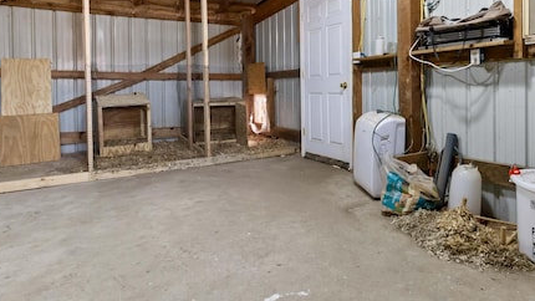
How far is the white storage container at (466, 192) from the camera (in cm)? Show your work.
Edge pixels: (472, 163), (472, 214)
Real size ≈ 37.5 cm
Apparent size = 214 - 163 = 51 px
Focal length ≈ 330 px
Depth = focal length × real size / apparent size = 330 × 37.5 / 51 = 242.6 cm
